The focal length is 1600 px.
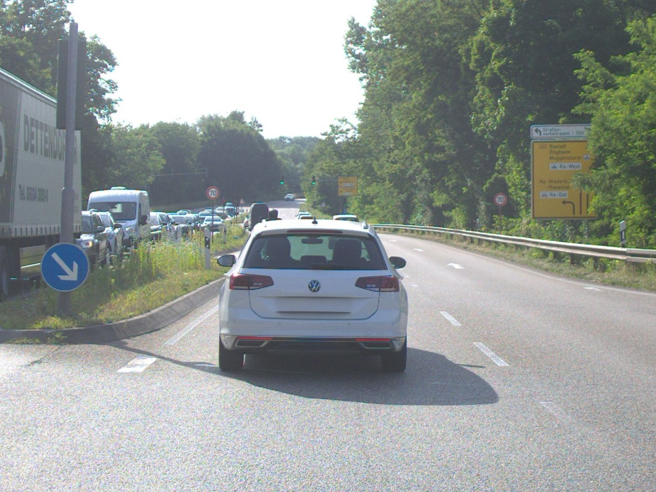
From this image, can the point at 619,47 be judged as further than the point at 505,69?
No

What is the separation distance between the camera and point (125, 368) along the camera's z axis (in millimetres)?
15161

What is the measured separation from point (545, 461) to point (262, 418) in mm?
2720

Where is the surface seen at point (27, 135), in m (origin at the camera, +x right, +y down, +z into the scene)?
(-5.34, -1.95, 28.32)

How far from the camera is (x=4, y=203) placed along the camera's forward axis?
25872mm

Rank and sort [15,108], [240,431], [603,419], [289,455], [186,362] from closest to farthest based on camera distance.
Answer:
[289,455] < [240,431] < [603,419] < [186,362] < [15,108]

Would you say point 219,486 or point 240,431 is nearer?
point 219,486

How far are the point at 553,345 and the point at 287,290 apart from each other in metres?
5.63

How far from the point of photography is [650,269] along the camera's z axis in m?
36.8

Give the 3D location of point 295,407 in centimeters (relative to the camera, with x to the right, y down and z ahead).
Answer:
(-25, 126, 1262)

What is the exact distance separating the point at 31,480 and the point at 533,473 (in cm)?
289

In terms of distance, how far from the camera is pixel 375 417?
11896 millimetres

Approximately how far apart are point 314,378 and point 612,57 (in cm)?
5752

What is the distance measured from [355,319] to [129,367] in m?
2.61

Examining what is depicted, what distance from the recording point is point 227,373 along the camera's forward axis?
48.2ft

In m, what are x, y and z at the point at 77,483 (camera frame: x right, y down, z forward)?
(-1.39, 1.32, 8.89)

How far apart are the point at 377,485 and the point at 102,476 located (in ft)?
5.22

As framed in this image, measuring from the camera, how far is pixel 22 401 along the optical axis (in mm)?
12609

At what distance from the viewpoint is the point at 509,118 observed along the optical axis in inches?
2799

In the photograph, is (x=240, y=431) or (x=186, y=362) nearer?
(x=240, y=431)

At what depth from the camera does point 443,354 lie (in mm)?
17110

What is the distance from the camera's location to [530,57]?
71.3 metres

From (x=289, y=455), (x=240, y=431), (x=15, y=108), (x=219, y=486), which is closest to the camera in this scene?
(x=219, y=486)
